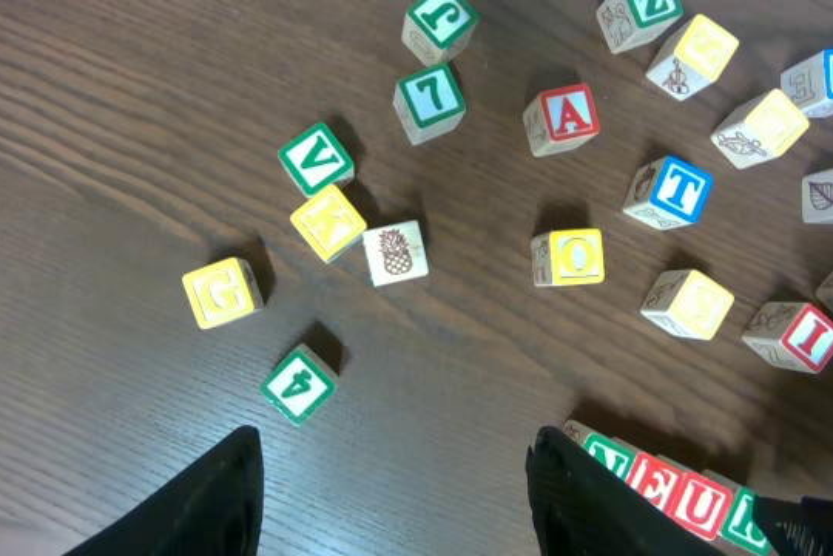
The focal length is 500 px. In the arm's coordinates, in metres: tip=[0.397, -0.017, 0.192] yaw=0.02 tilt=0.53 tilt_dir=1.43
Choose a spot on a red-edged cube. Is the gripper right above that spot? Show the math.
Red-edged cube: at (562, 115)
Spot straight below the gripper: (357, 357)
Gap right in the picture: about 0.111 m
Gap up in the picture: about 0.136 m
Picture right, in the arm's axes = (cos(yaw), sin(yaw)) = (cos(0.02), sin(0.02)) = (1.000, 0.020)
Picture up, in the arm's axes = (-sin(yaw), cos(yaw)) = (-0.020, 1.000)
Move = gap right * picture right + gap up * picture up = 0.111 * (1.000, 0.020) + 0.136 * (-0.020, 1.000) = (0.108, 0.138) m
Goal = tip + move = (0.397, -0.017) + (0.108, 0.138) = (0.505, 0.121) m
Distance to move = sqrt(0.108^2 + 0.138^2) = 0.175 m
Lined up (within 0.02 m)? 0.175 >= 0.02, so no
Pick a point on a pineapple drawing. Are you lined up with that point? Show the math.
Pineapple drawing: at (394, 246)
Spot straight below the gripper: (357, 357)
Gap right in the picture: about 0.018 m
Gap up in the picture: about 0.062 m
Picture right, in the arm's axes = (cos(yaw), sin(yaw)) = (cos(0.02), sin(0.02)) = (1.000, 0.020)
Picture up, in the arm's axes = (-sin(yaw), cos(yaw)) = (-0.020, 1.000)
Move = gap right * picture right + gap up * picture up = 0.018 * (1.000, 0.020) + 0.062 * (-0.020, 1.000) = (0.017, 0.062) m
Goal = tip + move = (0.397, -0.017) + (0.017, 0.062) = (0.414, 0.045) m
Distance to move = sqrt(0.017^2 + 0.062^2) = 0.064 m
Lined up (within 0.02 m)? 0.064 >= 0.02, so no
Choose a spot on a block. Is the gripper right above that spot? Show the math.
Block: at (219, 284)
Spot straight below the gripper: (357, 357)
Gap right in the picture: about -0.072 m
Gap up in the picture: about 0.039 m
Picture right, in the arm's axes = (cos(yaw), sin(yaw)) = (cos(0.02), sin(0.02)) = (1.000, 0.020)
Picture up, in the arm's axes = (-sin(yaw), cos(yaw)) = (-0.020, 1.000)
Move = gap right * picture right + gap up * picture up = -0.072 * (1.000, 0.020) + 0.039 * (-0.020, 1.000) = (-0.073, 0.038) m
Goal = tip + move = (0.397, -0.017) + (-0.073, 0.038) = (0.324, 0.021) m
Distance to move = sqrt((-0.073)^2 + 0.038^2) = 0.082 m
Lined up (within 0.02 m)? 0.082 >= 0.02, so no
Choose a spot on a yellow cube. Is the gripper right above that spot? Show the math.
Yellow cube: at (329, 223)
Spot straight below the gripper: (357, 357)
Gap right in the picture: about -0.017 m
Gap up in the picture: about 0.073 m
Picture right, in the arm's axes = (cos(yaw), sin(yaw)) = (cos(0.02), sin(0.02)) = (1.000, 0.020)
Picture up, in the arm's axes = (-sin(yaw), cos(yaw)) = (-0.020, 1.000)
Move = gap right * picture right + gap up * picture up = -0.017 * (1.000, 0.020) + 0.073 * (-0.020, 1.000) = (-0.018, 0.073) m
Goal = tip + move = (0.397, -0.017) + (-0.018, 0.073) = (0.379, 0.056) m
Distance to move = sqrt((-0.018)^2 + 0.073^2) = 0.075 m
Lined up (within 0.02 m)? 0.075 >= 0.02, so no
